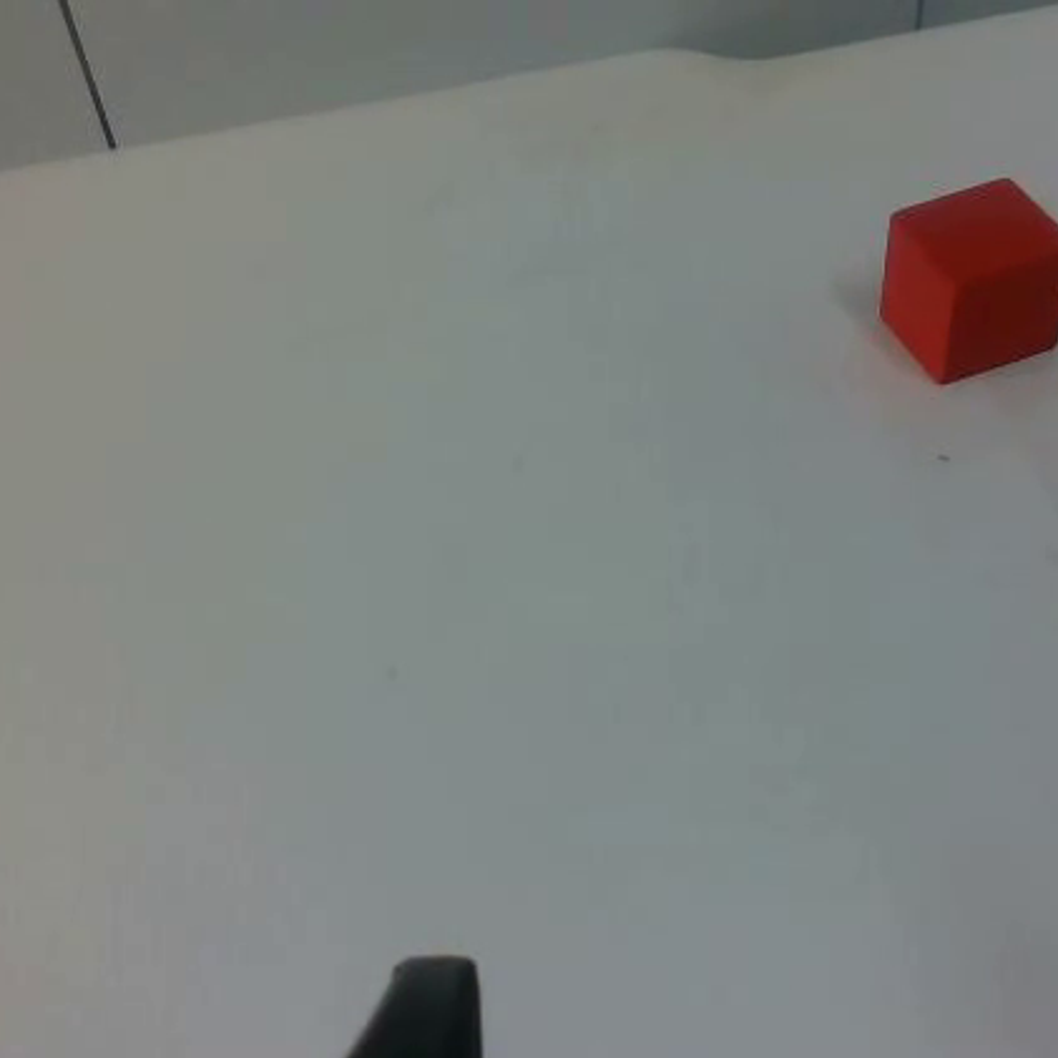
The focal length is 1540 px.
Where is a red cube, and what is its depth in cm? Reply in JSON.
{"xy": [978, 262], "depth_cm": 54.7}
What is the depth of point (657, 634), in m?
0.511
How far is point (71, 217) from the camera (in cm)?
69.9
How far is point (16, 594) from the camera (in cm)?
54.8
